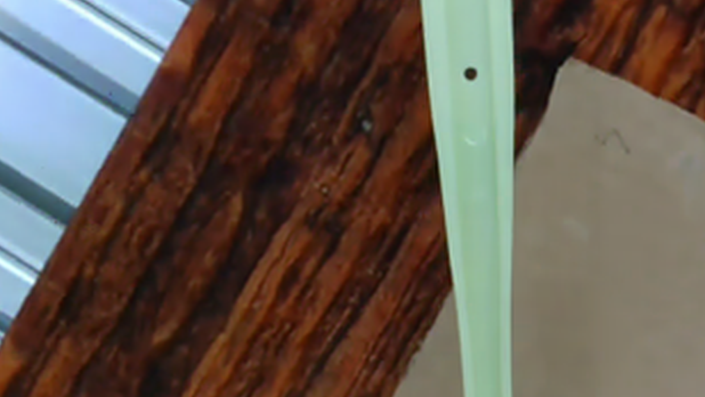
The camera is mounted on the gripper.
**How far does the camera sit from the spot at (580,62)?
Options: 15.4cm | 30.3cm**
30.3cm

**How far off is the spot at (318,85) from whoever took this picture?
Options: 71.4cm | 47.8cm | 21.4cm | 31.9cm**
31.9cm

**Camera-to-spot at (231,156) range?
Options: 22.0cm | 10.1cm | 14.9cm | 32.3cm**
32.3cm

